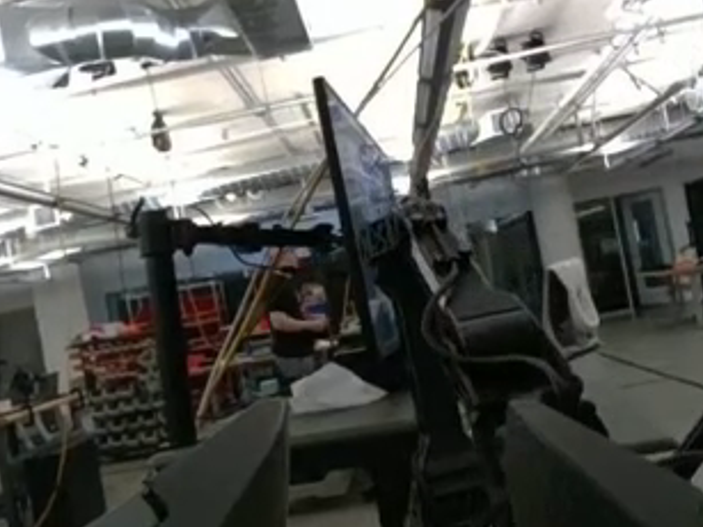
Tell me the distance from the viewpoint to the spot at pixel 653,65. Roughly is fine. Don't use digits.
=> Five hundred forty-one centimetres.
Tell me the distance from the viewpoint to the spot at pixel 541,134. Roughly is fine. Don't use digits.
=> Five hundred fifty-seven centimetres.
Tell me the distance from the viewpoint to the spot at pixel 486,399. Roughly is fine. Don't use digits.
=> Fifty-one centimetres.
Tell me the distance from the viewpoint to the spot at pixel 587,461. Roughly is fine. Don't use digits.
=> Eight centimetres.
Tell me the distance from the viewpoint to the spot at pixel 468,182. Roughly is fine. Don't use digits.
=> Five hundred fifty-eight centimetres.
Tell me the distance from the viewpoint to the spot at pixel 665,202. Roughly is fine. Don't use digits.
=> Five hundred fifty-four centimetres.
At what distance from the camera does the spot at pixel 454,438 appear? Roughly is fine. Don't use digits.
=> Seventy-four centimetres.
